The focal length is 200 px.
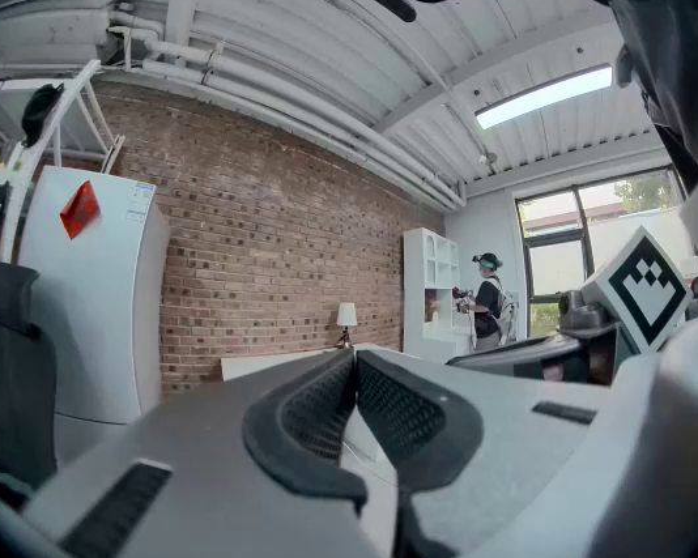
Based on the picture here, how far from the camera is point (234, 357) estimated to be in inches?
45.24

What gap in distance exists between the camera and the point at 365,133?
4.425 ft

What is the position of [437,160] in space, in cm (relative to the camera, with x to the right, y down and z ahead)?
(114.1, -151.5, 212.9)

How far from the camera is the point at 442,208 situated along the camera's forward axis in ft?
9.019

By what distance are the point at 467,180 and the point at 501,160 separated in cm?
66.0

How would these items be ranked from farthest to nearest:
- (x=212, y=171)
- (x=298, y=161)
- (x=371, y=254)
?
(x=371, y=254)
(x=298, y=161)
(x=212, y=171)

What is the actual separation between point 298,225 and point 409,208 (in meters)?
1.573

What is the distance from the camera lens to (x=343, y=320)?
1521 millimetres

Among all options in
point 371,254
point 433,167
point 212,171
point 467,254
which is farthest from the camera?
point 467,254

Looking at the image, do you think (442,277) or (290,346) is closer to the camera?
(290,346)

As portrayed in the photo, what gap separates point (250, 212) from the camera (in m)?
1.221

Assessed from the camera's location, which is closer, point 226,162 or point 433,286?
point 226,162

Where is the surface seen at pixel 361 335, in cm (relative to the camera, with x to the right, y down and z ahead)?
(11.3, 52.4, 181.2)

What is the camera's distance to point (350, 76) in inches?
43.45

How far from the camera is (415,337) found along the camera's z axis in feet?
6.474

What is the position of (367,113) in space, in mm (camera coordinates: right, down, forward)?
(177, -1582, 1500)

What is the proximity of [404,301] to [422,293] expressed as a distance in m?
0.309

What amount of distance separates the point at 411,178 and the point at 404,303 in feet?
4.653

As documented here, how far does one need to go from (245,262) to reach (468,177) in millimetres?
3131

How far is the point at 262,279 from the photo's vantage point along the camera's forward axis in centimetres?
128.1

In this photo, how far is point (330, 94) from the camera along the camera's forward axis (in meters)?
1.292

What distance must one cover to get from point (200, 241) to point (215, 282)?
27.2 centimetres

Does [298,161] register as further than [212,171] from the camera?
Yes
